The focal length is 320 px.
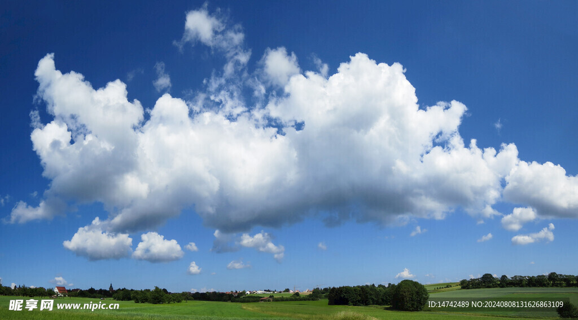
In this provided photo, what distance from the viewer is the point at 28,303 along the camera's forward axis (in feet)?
201

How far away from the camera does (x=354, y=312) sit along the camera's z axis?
5044 cm

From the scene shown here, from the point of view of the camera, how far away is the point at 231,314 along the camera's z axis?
225 feet

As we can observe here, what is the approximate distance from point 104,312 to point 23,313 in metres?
16.2

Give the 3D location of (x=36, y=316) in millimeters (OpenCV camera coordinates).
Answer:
(-29457, 18374, 37906)

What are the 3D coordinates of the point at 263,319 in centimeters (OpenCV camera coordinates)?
(-390, 2482, 5031)

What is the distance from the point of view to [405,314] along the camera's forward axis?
75.7 metres

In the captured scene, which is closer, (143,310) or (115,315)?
(115,315)

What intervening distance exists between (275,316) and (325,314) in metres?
13.1

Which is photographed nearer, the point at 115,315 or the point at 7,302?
the point at 115,315

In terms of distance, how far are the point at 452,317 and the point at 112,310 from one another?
228 ft

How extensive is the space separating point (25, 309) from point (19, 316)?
739 inches

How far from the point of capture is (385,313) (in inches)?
3137

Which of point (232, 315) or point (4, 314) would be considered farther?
point (232, 315)

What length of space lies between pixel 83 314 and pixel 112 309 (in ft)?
107

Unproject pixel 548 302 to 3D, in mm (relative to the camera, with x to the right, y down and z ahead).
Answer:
(61913, 33948, 77250)

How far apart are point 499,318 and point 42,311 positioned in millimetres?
78191

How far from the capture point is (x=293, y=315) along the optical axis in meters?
61.3

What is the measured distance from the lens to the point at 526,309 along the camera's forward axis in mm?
74750

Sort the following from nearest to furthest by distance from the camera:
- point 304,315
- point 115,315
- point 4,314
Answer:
point 4,314 < point 115,315 < point 304,315

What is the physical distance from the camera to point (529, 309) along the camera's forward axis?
7369 centimetres

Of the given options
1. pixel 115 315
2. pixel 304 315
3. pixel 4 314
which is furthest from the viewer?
pixel 304 315

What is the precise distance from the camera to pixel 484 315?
67438 mm
